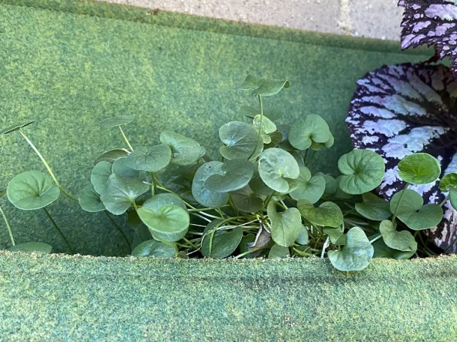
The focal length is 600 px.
Query: What's the range from the camera to the dichondra repens plant in millimetres?
Result: 274
Query: Which one is farther, camera-wise: the silver and purple leaf at (420, 128) or the small round leaf at (32, 190)?
Result: silver and purple leaf
Query: Quick one: depth of the round green leaf at (263, 86) in millimetres?
Result: 264
Query: Distance from camera: which is greater, the spot at pixel (345, 61) or the thin green stem at (47, 166)?
Result: spot at pixel (345, 61)
Query: Find the real distance, not the image one, between the thin green stem at (47, 166) and the round green leaf at (263, 86). (in millimetres)
Result: 104
